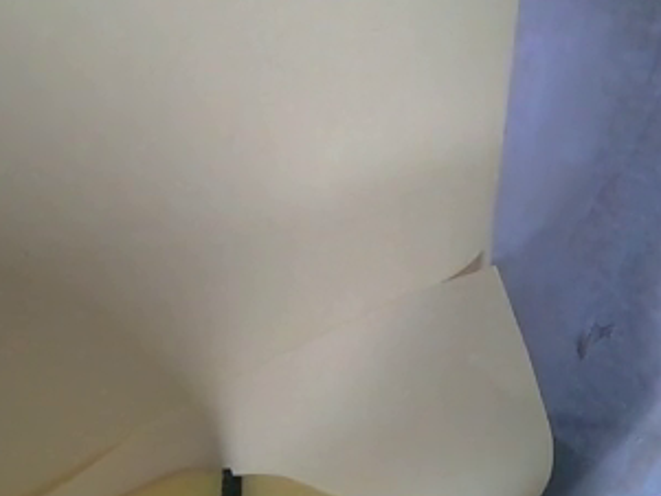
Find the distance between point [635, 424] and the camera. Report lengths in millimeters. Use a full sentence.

Along the camera's viewing axis, point [635, 424] is 199 mm out.

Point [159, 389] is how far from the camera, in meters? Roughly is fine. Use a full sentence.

In camera coordinates, point [159, 389] has a depth of 0.08 m.

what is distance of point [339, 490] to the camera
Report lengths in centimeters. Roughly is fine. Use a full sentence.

Along the camera's viewing axis, point [339, 490] is 11 cm out.

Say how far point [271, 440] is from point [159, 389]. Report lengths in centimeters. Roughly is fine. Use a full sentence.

Point [159, 389] lies at a distance from point [271, 440] of about 2 cm.

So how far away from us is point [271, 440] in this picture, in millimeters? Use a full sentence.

Point [271, 440] appears at a camera distance of 100 mm.

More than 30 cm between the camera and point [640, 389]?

nope

